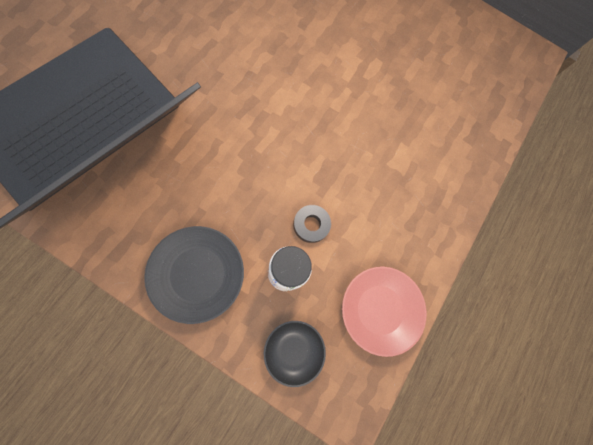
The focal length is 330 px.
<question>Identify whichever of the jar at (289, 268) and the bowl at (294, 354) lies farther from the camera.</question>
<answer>bowl</answer>
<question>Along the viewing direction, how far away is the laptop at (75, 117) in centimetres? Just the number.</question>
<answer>62.4</answer>
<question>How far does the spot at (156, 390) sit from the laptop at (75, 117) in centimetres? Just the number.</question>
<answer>119.1</answer>
